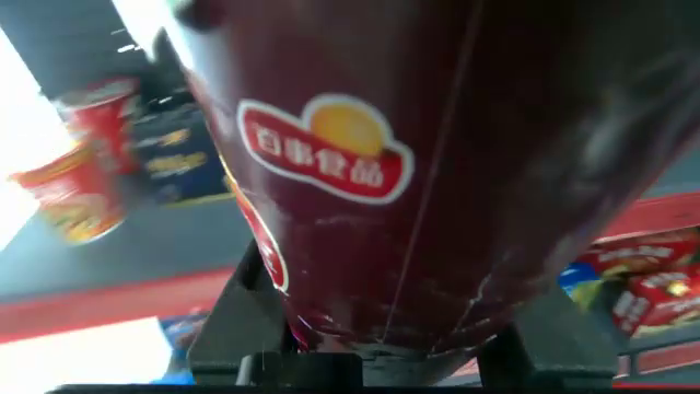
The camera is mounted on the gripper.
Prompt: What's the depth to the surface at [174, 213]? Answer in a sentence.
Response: From the look of it, the surface at [174, 213] is 0.407 meters from the camera.

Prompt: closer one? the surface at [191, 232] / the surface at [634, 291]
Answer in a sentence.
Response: Comparing how far the surface at [191, 232] and the surface at [634, 291] are from the camera, the nearer is the surface at [191, 232].

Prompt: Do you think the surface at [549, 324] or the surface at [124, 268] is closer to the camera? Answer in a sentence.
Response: Of the surface at [549, 324] and the surface at [124, 268], the shallower in depth is the surface at [549, 324].

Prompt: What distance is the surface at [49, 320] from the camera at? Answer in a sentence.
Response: The surface at [49, 320] is at a depth of 0.369 meters.

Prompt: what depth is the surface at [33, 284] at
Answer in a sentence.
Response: The surface at [33, 284] lies at roughly 0.351 meters from the camera.

